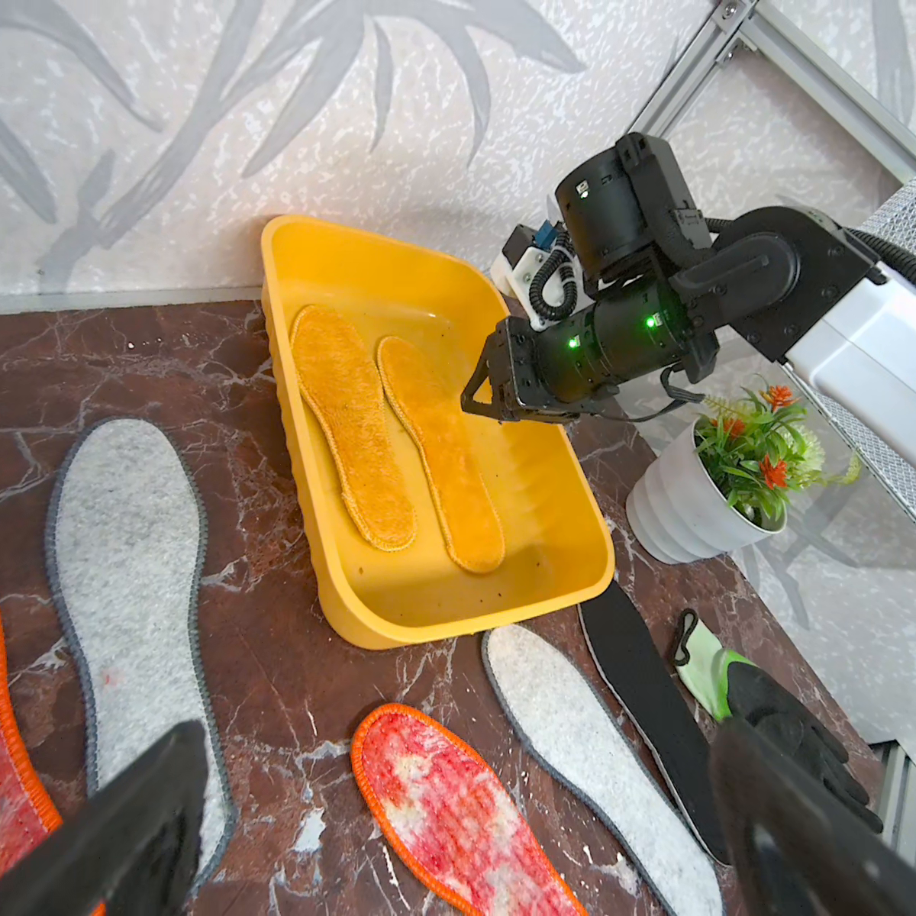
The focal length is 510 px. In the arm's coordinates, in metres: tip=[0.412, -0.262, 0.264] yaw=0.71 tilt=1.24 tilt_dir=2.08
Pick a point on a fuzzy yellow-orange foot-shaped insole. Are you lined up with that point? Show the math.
Fuzzy yellow-orange foot-shaped insole: pixel (423, 402)
Where the gripper would land if it went straight down: (226, 863)
Gap right in the image ≈ 0.081 m
Gap up in the image ≈ 0.333 m
Image right, in the arm's axes = (cos(yaw), sin(yaw)) = (cos(0.71), sin(0.71)) = (0.758, 0.652)
Image up, in the arm's axes = (-sin(yaw), cos(yaw)) = (-0.652, 0.758)
Move = gap right · image right + gap up · image up = 0.081 · (0.758, 0.652) + 0.333 · (-0.652, 0.758) = (-0.156, 0.305) m
Goal = tip + move = (0.412, -0.262) + (-0.156, 0.305) = (0.256, 0.043) m
Length of the move = √((-0.156)² + 0.305²) = 0.343 m
Lined up (within 0.02 m)? 0.343 ≥ 0.02, so no
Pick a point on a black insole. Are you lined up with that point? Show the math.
Black insole: pixel (621, 643)
Where the gripper would land if it went straight down: (226, 863)
Gap right in the image ≈ 0.298 m
Gap up in the image ≈ 0.160 m
Image right, in the arm's axes = (cos(yaw), sin(yaw)) = (cos(0.71), sin(0.71)) = (0.758, 0.652)
Image up, in the arm's axes = (-sin(yaw), cos(yaw)) = (-0.652, 0.758)
Move = gap right · image right + gap up · image up = 0.298 · (0.758, 0.652) + 0.160 · (-0.652, 0.758) = (0.122, 0.316) m
Goal = tip + move = (0.412, -0.262) + (0.122, 0.316) = (0.534, 0.054) m
Length of the move = √(0.122² + 0.316²) = 0.339 m
Lined up (within 0.02 m)? 0.339 ≥ 0.02, so no
